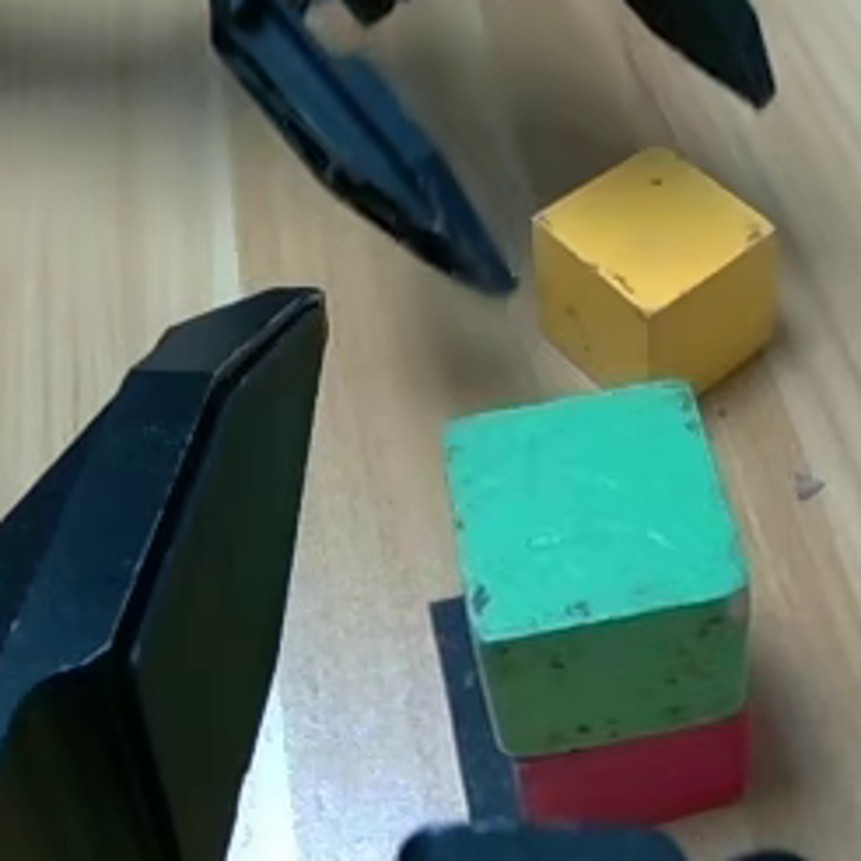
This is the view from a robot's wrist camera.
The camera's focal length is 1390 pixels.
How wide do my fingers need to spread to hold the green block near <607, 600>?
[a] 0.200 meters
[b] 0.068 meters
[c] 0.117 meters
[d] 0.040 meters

d

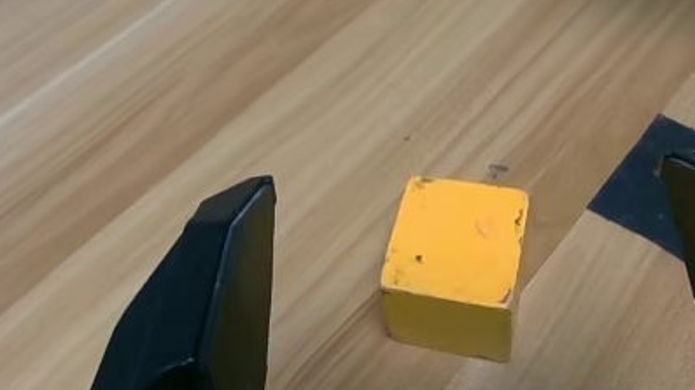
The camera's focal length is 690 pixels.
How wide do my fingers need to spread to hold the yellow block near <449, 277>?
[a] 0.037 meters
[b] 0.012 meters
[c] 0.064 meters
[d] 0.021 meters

a

